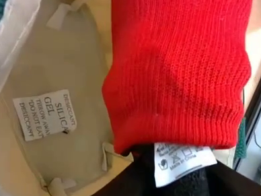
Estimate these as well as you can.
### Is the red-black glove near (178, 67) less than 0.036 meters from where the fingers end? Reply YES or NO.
NO

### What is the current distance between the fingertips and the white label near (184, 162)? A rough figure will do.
Something like 3 centimeters.

